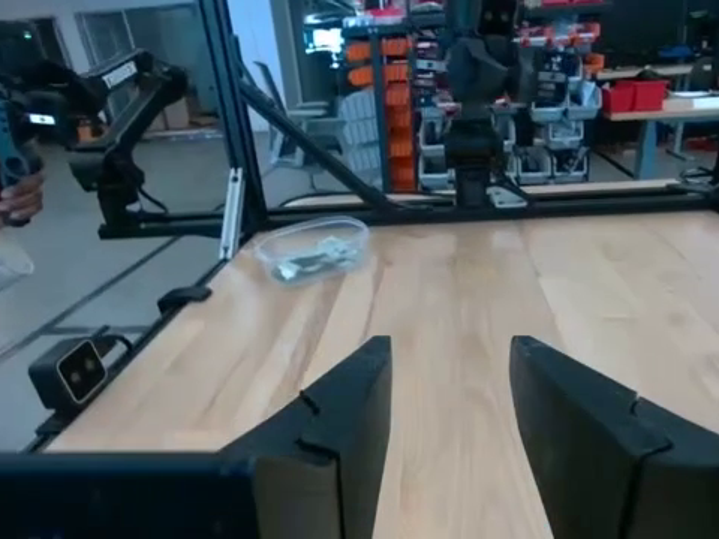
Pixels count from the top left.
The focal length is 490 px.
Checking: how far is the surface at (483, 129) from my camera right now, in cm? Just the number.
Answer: 70.2
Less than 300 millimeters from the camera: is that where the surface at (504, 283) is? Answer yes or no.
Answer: No
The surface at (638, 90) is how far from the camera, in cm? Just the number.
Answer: 191.6
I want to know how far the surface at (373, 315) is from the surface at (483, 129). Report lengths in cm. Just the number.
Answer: 35.7
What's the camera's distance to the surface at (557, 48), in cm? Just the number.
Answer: 193.4
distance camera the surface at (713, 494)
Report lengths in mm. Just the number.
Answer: 43
